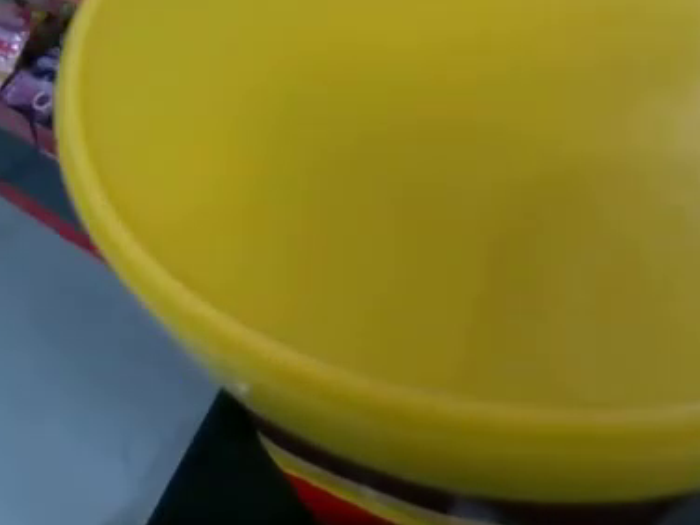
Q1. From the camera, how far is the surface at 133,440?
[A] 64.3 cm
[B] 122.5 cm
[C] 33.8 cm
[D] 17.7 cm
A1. B

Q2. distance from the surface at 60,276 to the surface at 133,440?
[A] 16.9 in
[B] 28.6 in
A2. A

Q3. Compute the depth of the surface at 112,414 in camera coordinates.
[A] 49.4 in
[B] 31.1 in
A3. A

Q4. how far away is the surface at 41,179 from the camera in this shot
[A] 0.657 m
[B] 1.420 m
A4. B

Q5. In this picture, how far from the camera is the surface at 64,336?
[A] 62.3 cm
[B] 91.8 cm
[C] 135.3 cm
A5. C

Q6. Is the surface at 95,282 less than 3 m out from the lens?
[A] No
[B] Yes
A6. B

